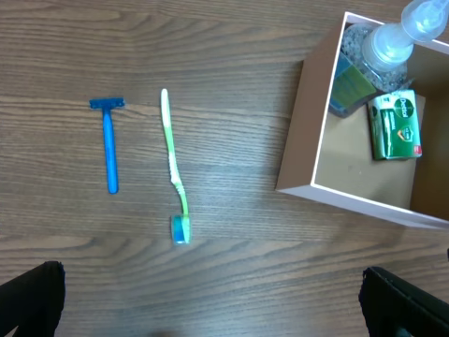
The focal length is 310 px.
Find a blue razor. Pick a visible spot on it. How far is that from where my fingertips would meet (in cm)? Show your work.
Where the fingertips would meet: pixel (211, 276), depth ≈ 9.5 cm
Blue razor: pixel (106, 104), depth ≈ 36.4 cm
Forward = object depth - fingertip depth = 36.4 - 9.5 = 26.9 cm
Right of the fingertips ≈ -12.9 cm
Down from the fingertips ≈ -11.2 cm
Straight-line distance = √(forward² + right² + down²) = √(26.9² + (-12.9)² + (-11.2)²) = 31.9 cm
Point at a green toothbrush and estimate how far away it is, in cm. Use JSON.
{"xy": [181, 220], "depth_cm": 35.3}
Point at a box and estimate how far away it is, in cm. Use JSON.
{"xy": [426, 192], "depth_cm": 38.0}
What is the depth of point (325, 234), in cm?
38.4
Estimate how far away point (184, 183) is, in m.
0.371
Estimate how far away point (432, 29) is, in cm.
25.0
